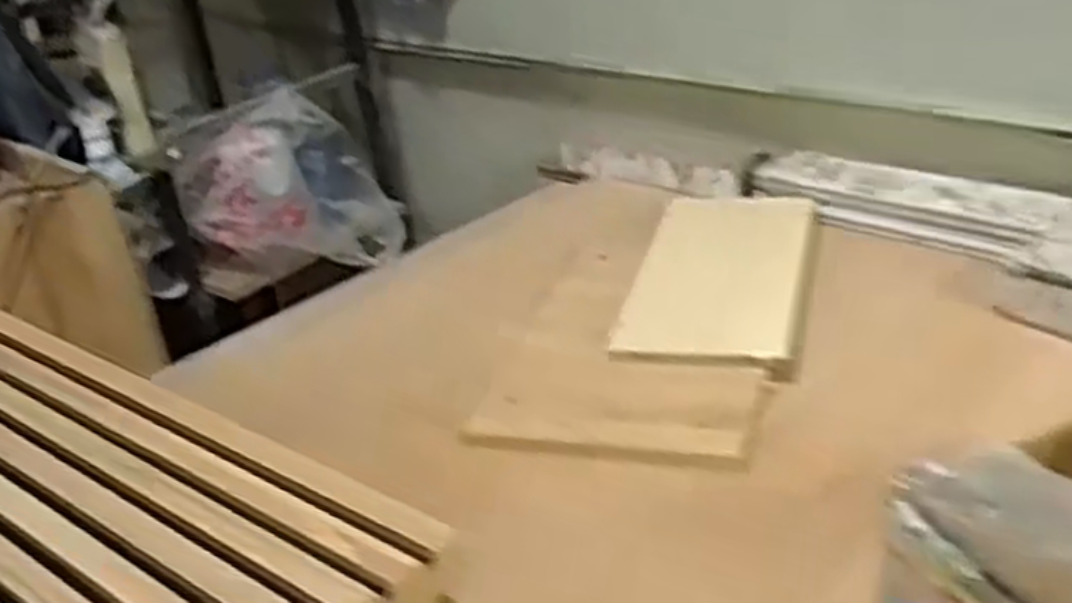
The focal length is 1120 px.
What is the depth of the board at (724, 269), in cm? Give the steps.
Edge pixels: (625, 297), (802, 297)
Real span ≈ 17.9 cm
Apparent span = 802 − 625 = 177 px
Depth = focal length × real span ÷ apparent span = 1120 × 17.9 ÷ 177 = 113.3 cm
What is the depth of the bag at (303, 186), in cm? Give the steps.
Edge pixels: (178, 203), (400, 203)
Real span ≈ 30.4 cm
Apparent span = 400 − 178 = 222 px
Depth = focal length × real span ÷ apparent span = 1120 × 30.4 ÷ 222 = 153.4 cm
